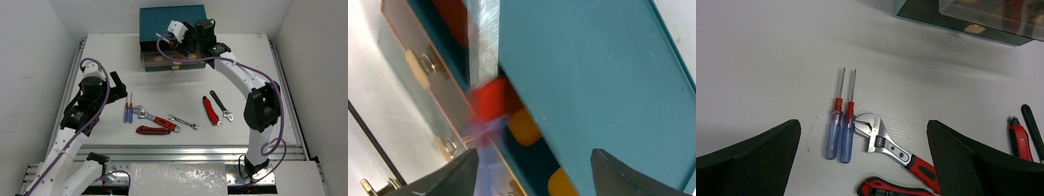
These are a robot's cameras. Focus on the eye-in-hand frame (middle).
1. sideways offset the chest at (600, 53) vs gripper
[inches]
2.3 in right
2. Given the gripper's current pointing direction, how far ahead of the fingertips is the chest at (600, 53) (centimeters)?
11.2 cm
